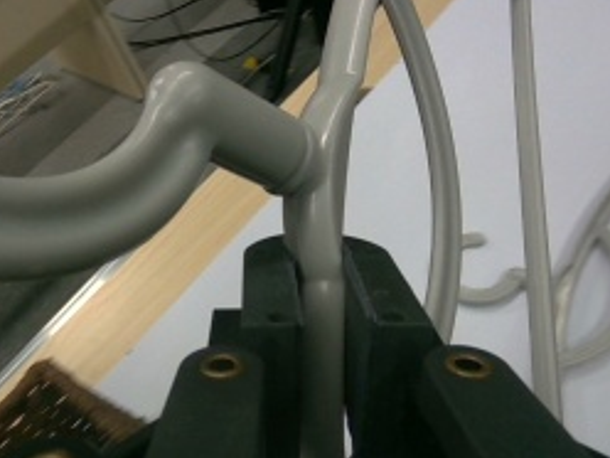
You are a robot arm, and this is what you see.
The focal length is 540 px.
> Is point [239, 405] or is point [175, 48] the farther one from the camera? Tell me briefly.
point [175, 48]
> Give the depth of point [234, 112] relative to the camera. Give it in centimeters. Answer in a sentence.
Point [234, 112] sits about 7.8 cm away.
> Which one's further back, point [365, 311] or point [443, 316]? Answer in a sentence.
Point [443, 316] is further.
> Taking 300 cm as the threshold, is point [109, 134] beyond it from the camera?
no
